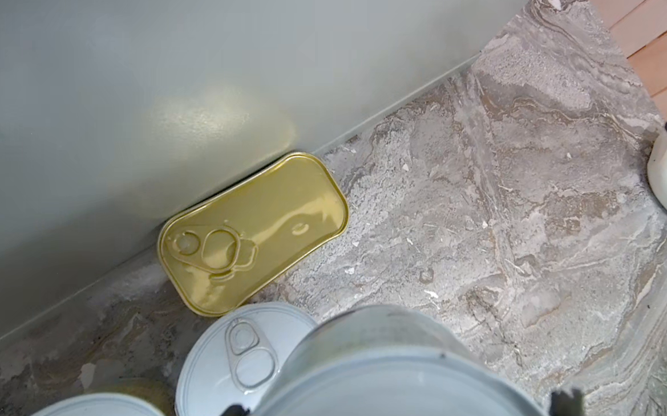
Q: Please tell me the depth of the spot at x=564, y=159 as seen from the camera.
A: About 370 mm
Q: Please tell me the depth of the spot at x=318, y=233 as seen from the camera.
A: About 233 mm
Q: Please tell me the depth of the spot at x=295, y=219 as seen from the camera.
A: About 232 mm
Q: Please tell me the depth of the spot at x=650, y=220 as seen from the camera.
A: About 384 mm
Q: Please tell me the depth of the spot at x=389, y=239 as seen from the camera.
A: About 296 mm
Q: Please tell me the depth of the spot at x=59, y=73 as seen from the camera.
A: About 86 mm
